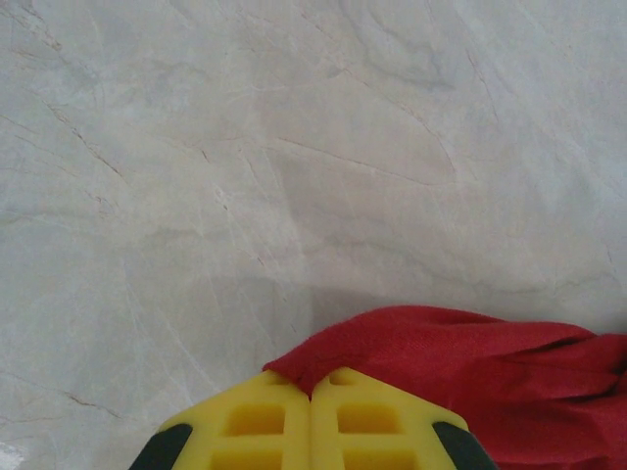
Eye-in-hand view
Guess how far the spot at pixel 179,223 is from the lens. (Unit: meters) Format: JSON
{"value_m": 0.18}
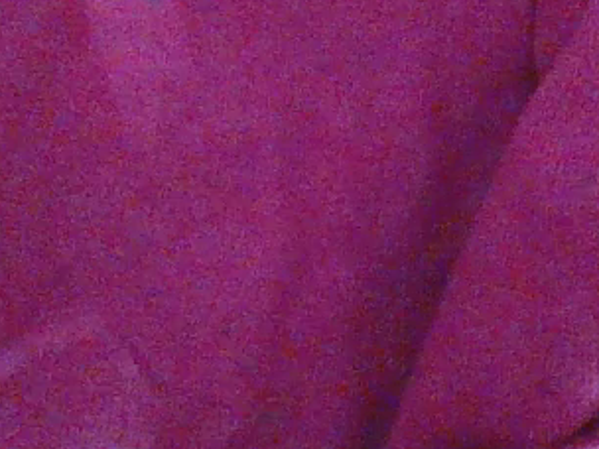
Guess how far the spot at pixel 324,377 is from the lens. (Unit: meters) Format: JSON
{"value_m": 0.11}
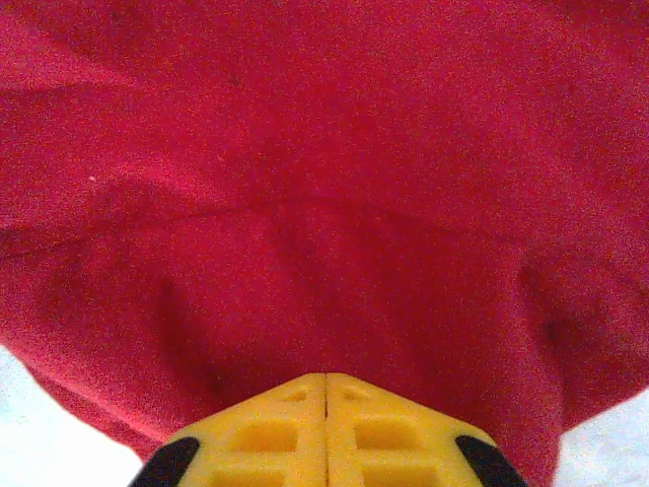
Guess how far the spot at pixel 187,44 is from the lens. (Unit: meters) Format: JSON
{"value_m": 0.10}
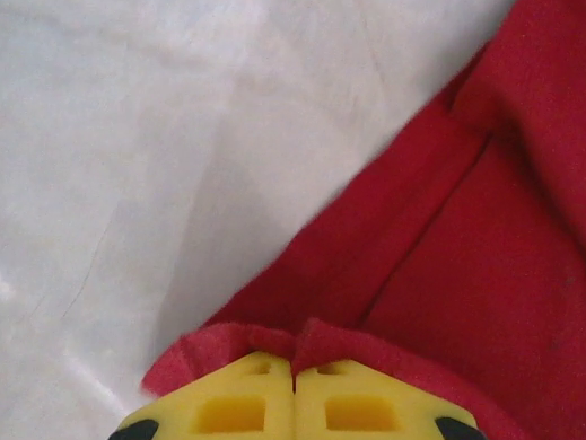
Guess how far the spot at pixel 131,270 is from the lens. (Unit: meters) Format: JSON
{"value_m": 0.16}
